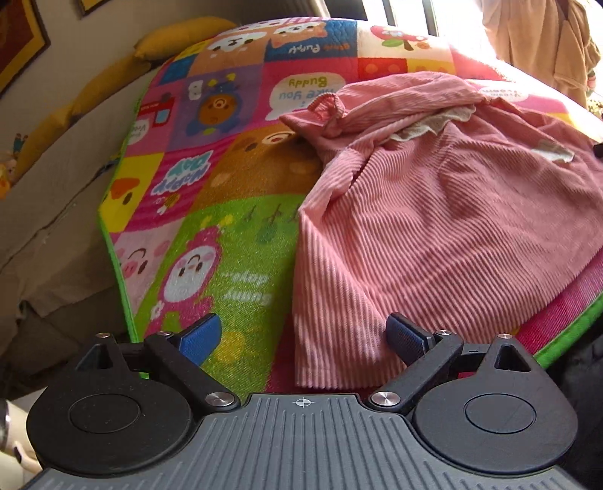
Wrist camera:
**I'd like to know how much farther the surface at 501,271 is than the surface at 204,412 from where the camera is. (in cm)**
8.7 cm

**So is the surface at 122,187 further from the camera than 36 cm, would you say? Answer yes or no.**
yes

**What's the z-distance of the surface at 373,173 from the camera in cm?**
22.7 cm

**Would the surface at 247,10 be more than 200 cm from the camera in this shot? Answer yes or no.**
no

